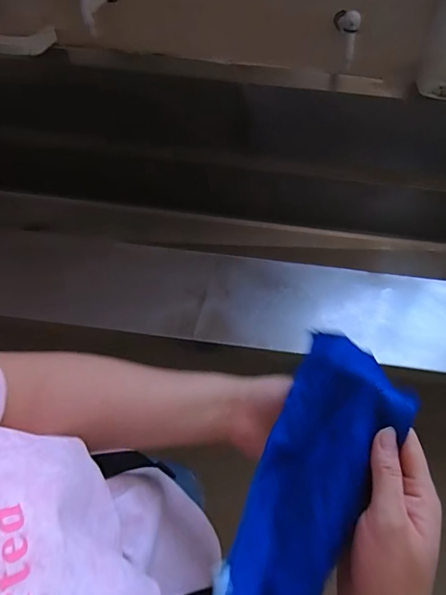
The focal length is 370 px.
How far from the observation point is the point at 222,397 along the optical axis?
0.41 meters

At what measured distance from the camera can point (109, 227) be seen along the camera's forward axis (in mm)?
1188

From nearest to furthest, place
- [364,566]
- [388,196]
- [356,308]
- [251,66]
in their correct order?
[364,566] → [356,308] → [251,66] → [388,196]

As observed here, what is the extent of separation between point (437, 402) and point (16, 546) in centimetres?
150.8

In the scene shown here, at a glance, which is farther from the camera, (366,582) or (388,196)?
(388,196)

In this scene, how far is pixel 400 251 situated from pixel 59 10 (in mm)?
1002

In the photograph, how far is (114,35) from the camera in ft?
2.55

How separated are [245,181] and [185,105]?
0.25 metres

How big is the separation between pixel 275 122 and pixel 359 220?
1.159 ft

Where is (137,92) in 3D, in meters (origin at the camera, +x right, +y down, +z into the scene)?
(-0.207, -0.504, 0.871)

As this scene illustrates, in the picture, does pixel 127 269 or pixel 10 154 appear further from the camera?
pixel 10 154

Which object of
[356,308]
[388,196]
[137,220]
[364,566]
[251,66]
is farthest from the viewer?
[137,220]

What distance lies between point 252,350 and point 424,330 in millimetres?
318

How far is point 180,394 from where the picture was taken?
1.349ft

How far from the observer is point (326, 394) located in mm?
342

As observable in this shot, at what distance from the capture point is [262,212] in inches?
40.86

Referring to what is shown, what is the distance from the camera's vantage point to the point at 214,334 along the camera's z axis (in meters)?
0.69

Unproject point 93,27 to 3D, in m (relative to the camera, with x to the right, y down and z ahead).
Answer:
(-0.277, -0.578, 0.753)

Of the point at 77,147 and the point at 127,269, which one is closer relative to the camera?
the point at 127,269

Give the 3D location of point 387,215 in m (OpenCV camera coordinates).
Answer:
(0.450, -0.226, 0.942)

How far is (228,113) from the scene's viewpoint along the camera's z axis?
89.1cm

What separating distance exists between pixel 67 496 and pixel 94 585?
0.05m

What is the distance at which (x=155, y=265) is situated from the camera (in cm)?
79.2
